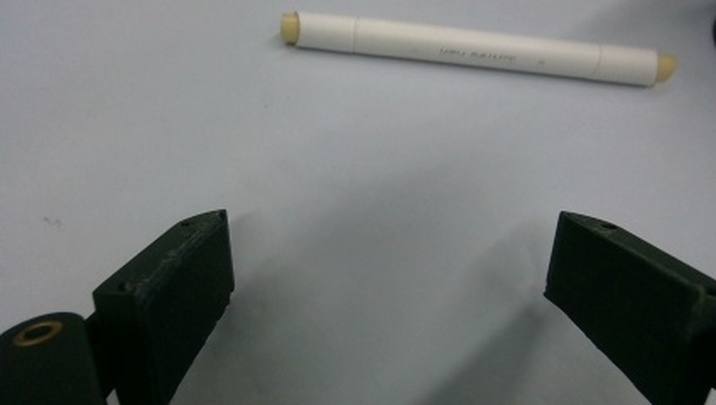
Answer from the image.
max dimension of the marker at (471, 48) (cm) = 15
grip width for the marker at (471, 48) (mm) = 12
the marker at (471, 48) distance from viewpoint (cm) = 14
